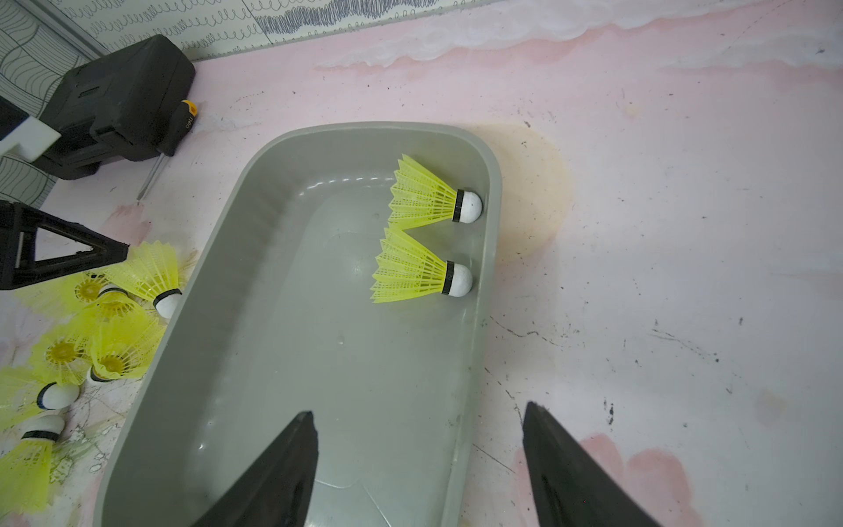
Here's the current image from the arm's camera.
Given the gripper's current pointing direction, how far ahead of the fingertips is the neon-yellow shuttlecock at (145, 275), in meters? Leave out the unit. 0.216
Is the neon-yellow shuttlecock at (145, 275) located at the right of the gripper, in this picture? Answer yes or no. no
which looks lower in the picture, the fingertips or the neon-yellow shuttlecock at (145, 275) the fingertips
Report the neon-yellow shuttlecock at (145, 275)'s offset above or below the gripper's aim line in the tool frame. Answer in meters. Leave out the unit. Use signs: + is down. 0.073
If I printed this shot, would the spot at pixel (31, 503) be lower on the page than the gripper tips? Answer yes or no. yes
